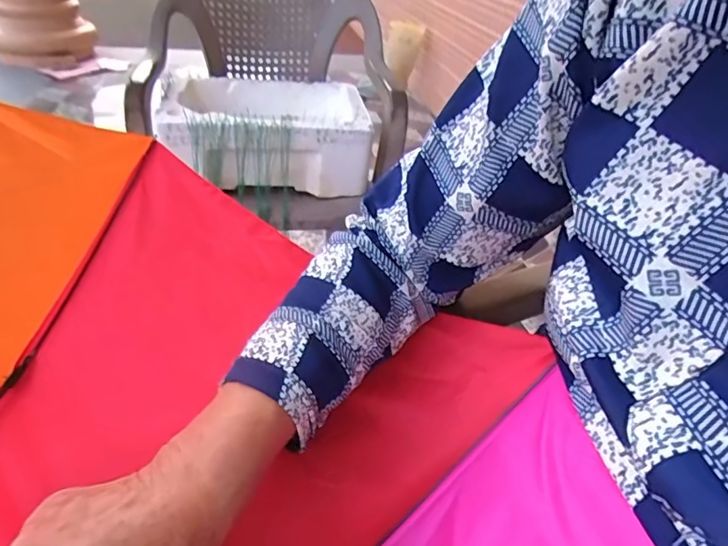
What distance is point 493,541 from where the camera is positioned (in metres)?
0.278

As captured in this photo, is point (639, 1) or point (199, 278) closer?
point (639, 1)

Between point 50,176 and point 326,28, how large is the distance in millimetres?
798

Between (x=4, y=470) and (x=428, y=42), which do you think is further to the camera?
(x=428, y=42)

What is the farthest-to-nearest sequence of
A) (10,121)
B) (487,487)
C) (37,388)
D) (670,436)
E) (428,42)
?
(428,42)
(10,121)
(37,388)
(487,487)
(670,436)

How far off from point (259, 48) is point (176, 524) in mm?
1092

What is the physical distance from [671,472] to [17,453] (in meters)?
0.372

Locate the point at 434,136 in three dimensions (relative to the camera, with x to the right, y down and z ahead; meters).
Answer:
(0.041, -0.080, 0.311)

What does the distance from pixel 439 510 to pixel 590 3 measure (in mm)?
272

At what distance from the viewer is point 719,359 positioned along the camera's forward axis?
20.3 cm

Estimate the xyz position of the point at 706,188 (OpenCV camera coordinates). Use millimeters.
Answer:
(123, -31, 202)

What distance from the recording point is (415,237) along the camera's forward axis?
0.321 metres

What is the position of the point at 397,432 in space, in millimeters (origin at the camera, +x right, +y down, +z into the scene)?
(21, 104, 345)

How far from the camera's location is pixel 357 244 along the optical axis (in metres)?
0.339

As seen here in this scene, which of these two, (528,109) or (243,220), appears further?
(243,220)

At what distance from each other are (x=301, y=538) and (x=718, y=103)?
0.293m

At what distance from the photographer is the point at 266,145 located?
0.867m

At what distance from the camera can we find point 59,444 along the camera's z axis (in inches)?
14.33

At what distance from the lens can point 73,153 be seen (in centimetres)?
41.4

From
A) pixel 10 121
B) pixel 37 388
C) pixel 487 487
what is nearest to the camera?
pixel 487 487

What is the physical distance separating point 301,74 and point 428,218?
0.911 m

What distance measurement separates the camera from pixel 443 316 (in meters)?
0.376

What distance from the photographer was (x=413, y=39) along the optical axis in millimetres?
2332
